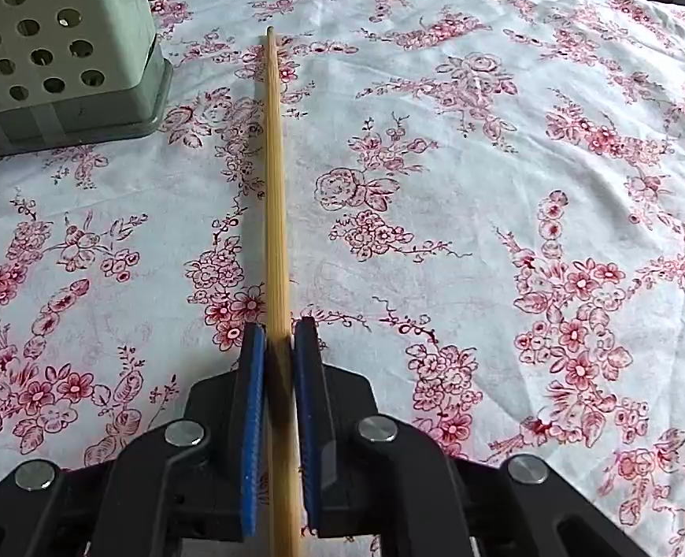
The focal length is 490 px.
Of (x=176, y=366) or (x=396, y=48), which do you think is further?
(x=396, y=48)

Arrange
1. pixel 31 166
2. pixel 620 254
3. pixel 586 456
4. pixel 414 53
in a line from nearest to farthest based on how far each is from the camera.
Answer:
pixel 586 456 → pixel 620 254 → pixel 31 166 → pixel 414 53

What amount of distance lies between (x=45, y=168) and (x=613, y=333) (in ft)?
0.717

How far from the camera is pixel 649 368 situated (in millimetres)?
125

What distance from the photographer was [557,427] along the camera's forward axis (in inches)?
4.63

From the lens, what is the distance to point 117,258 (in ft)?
0.480

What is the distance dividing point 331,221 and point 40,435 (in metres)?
0.111

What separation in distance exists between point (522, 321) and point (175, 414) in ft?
0.326

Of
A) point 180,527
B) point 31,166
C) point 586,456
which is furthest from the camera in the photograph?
point 31,166

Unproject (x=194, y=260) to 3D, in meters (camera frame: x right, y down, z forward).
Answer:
(-0.046, -0.005, 0.147)

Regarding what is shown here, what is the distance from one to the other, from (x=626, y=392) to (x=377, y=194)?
10.4 centimetres

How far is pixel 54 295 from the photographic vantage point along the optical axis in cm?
13.8

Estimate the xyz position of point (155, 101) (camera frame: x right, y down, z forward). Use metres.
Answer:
(-0.078, -0.074, 0.185)

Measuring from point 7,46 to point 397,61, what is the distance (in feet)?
0.557

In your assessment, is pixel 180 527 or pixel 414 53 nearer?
pixel 180 527

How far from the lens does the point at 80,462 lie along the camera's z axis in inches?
4.31

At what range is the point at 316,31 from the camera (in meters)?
0.224

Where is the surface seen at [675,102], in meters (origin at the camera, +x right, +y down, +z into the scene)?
(0.180, -0.083, 0.201)

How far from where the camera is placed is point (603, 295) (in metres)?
0.140

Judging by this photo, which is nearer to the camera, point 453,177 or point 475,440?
point 475,440

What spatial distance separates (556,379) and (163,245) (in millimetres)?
127

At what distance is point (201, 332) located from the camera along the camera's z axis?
13.3 cm

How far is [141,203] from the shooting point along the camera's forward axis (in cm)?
16.0
